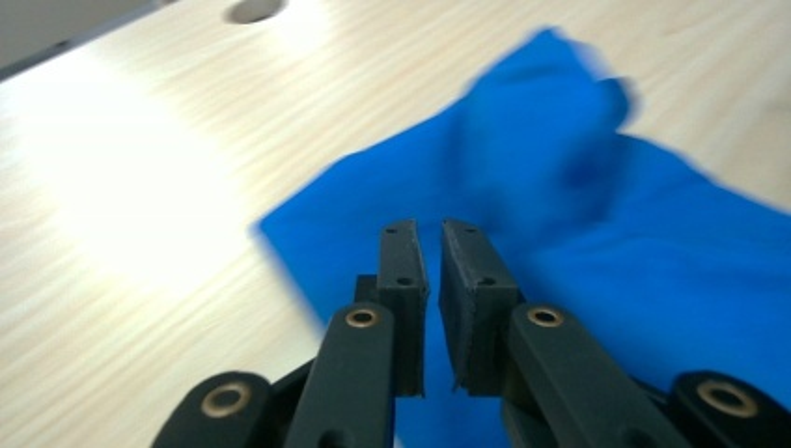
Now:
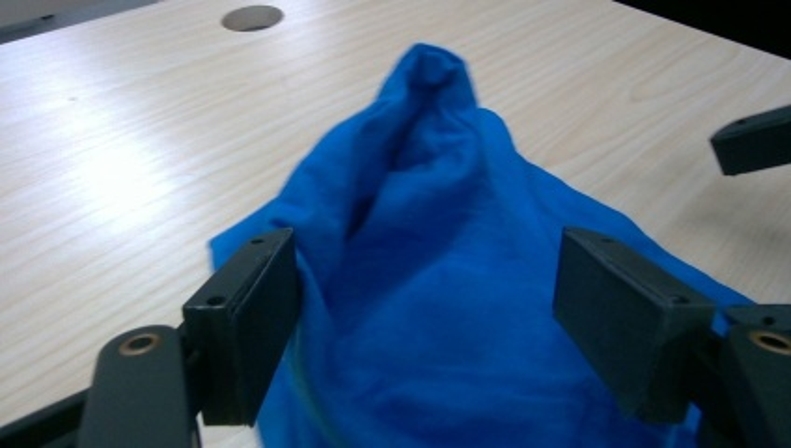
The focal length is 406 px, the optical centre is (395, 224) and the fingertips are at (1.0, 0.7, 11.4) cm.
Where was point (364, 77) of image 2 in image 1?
[375, 53]
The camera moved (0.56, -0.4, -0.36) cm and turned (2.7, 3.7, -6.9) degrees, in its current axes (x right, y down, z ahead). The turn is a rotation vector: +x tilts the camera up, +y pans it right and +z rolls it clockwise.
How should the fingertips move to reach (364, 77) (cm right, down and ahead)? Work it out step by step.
Match in image 1: (375, 53)
Lens distortion: small
Without the rotation = (375, 53) rotated by (-2.7, -3.7, 6.9) degrees = (369, 72)
Disparity in x = 369 - 364 = 5 px, too small to triangulate
Estimated depth: about 26.8 cm
Right of the camera = (x - centre x) * depth / focal length = (364 - 395) * 26.8 / 406 = -2.0 cm
Down from the camera = (y - centre y) * depth / focal length = (77 - 224) * 26.8 / 406 = -9.7 cm
From the fingertips = (right, down, depth) - fingertips = (-2.0, -9.7, 26.8) - (1.0, 0.7, 11.4) = (-3.0, -10.4, 15.4) cm
Is that point where the fingertips would close? no
